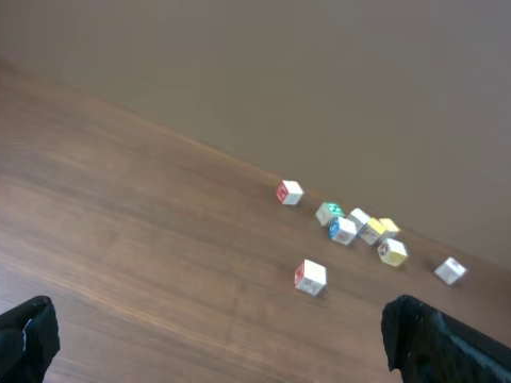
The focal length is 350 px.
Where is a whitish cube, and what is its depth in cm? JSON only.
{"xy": [343, 228], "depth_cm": 57.1}
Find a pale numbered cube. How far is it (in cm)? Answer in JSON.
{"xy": [392, 251], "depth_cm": 57.6}
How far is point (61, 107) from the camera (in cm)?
58.9
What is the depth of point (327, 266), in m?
0.53
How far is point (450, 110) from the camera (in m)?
0.55
